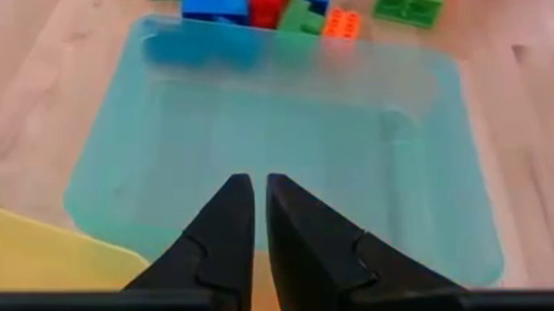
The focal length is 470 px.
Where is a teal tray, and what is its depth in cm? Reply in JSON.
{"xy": [324, 155], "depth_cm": 37.4}
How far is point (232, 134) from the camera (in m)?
0.39
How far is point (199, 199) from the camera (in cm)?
34.8
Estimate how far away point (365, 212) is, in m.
0.34
